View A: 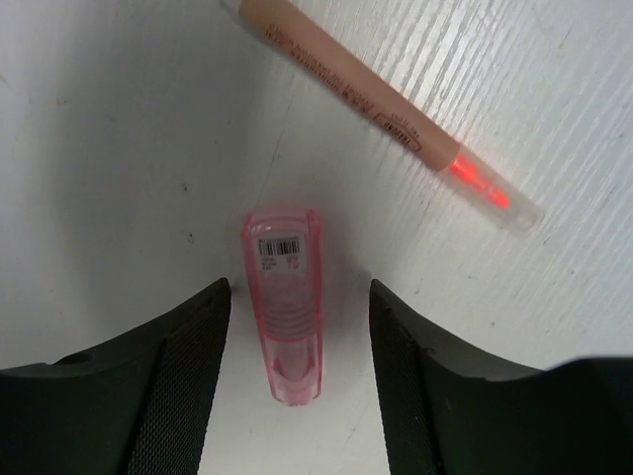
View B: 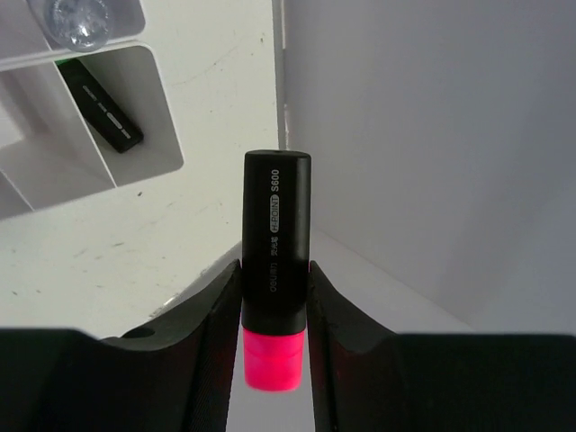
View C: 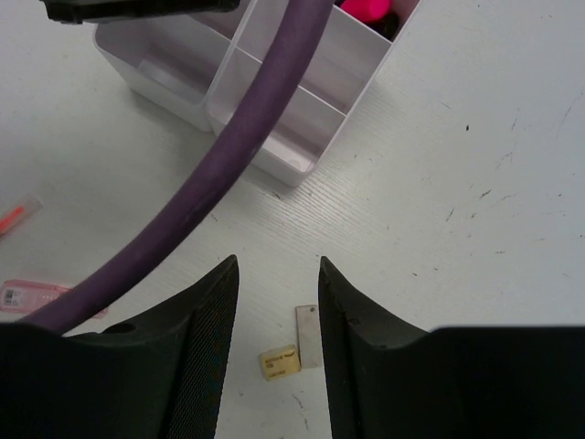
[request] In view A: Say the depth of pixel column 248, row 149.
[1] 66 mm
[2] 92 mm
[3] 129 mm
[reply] 3
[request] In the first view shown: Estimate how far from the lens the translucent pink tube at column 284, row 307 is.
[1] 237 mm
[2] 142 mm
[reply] 2
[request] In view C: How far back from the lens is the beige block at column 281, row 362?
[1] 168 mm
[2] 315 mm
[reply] 2
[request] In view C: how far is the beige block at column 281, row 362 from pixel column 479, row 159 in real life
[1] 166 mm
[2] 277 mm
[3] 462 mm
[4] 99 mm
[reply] 2
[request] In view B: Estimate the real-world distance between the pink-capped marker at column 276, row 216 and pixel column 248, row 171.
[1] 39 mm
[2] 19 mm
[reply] 2
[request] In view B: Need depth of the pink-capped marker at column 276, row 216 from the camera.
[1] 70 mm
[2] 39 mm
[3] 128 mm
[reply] 3
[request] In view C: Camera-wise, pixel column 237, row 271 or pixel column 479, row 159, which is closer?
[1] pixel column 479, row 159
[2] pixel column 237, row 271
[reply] 2
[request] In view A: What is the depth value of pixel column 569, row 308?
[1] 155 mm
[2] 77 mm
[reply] 1
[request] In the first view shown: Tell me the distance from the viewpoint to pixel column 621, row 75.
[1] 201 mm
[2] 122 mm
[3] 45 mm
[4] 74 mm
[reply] 2
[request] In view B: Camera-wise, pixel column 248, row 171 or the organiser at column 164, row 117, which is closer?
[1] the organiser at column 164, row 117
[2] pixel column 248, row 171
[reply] 2
